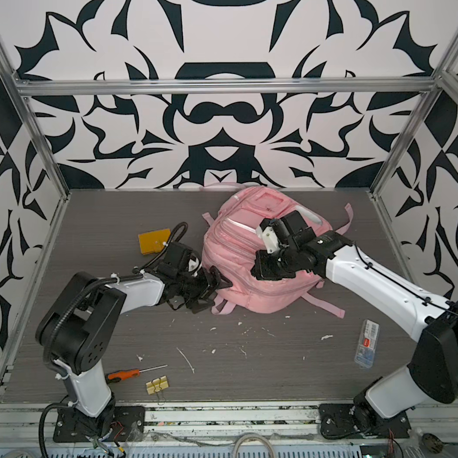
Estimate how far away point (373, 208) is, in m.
1.234
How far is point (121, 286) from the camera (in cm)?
56.4
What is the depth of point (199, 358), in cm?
85.7
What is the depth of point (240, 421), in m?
0.769
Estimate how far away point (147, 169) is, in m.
1.223
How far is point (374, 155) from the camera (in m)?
1.169
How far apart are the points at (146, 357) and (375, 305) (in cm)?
57.9
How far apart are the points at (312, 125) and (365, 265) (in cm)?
67.3
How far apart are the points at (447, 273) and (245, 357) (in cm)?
63.1
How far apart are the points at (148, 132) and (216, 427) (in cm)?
87.7
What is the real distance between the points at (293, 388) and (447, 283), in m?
0.531
